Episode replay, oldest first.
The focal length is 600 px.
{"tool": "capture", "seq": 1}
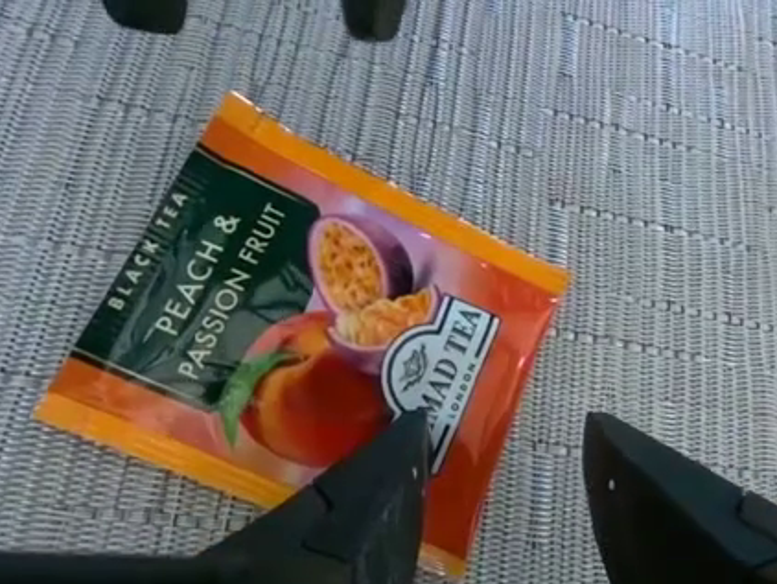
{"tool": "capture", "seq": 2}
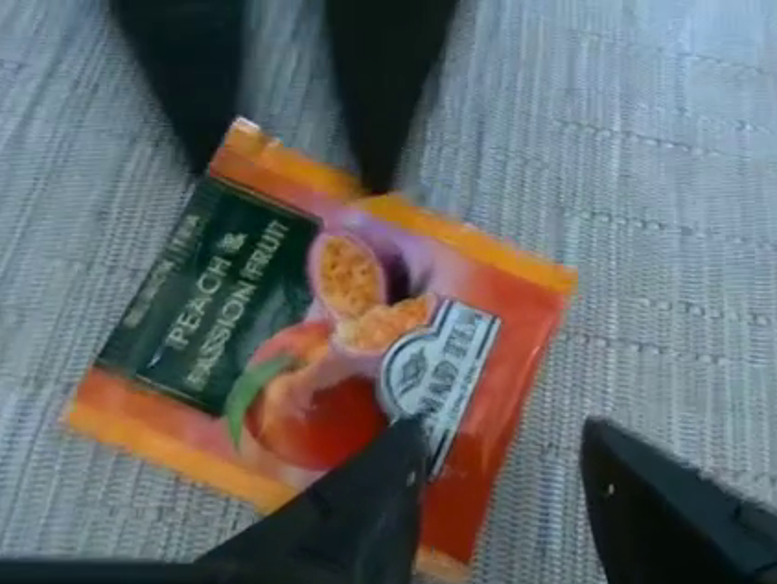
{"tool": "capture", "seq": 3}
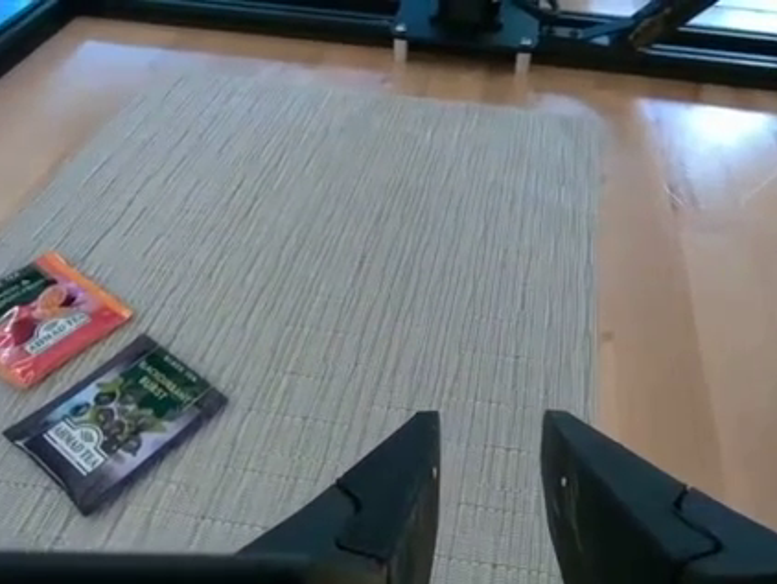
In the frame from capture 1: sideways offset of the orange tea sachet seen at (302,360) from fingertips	left by 3.6 cm
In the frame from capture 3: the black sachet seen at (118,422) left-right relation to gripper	left
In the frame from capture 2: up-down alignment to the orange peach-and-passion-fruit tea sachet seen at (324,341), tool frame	up by 1.3 cm
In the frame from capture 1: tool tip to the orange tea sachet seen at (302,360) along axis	1.1 cm
